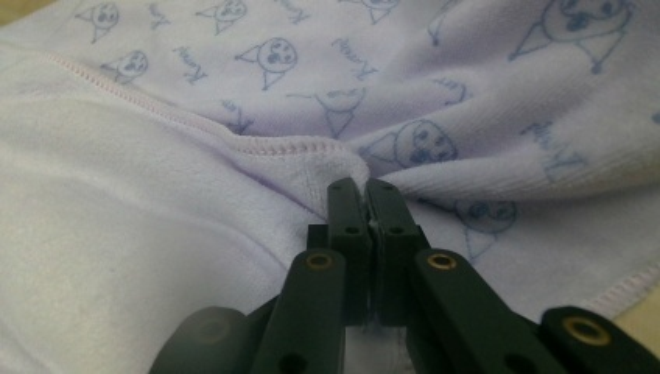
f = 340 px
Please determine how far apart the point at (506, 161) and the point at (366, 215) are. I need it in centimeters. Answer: 4.6 cm
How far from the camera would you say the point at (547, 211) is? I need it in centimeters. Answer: 10.6 cm
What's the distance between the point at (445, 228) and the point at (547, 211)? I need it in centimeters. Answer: 3.2 cm
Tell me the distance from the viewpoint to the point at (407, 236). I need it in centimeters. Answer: 8.1 cm
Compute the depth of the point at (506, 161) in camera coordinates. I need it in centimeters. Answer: 10.3 cm
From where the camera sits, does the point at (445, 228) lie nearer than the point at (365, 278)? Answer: No
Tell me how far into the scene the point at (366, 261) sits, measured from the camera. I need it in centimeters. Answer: 8.2 cm
